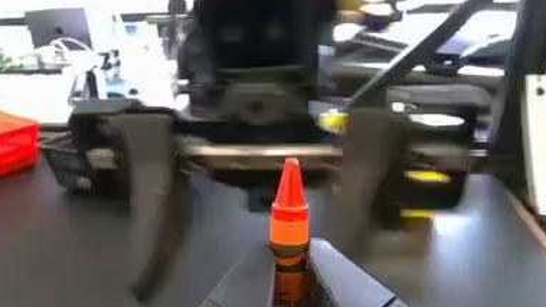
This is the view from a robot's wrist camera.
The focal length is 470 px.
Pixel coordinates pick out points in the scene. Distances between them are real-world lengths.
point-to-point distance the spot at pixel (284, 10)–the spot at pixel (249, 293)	13 cm.
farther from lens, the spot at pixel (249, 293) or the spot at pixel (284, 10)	The spot at pixel (284, 10).
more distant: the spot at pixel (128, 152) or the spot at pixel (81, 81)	The spot at pixel (81, 81).
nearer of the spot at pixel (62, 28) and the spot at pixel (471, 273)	The spot at pixel (471, 273).
